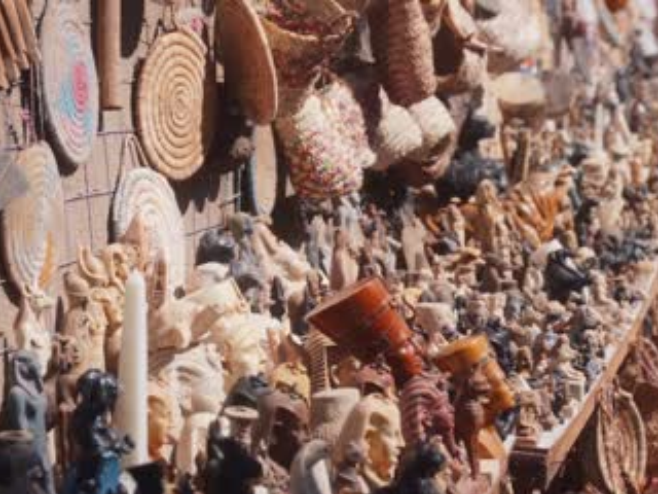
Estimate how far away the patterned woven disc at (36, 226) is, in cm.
223.2
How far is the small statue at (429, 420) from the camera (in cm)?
218.6
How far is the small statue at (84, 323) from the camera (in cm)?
219.1
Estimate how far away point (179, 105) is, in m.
2.717
